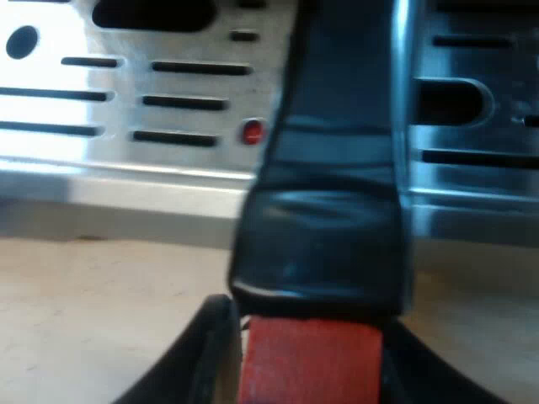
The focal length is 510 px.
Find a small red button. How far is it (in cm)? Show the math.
Pixel: (252, 131)
Endpoints: (253, 119), (253, 145)
Span in the image = 145 - 119 = 26 px
Actual span ≈ 1.1 cm
Depth = focal length × actual span / span in the image = 510 × 1.1 / 26 = 21.6 cm
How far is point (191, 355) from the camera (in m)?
0.082
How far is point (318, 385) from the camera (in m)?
0.076
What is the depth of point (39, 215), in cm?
22.3
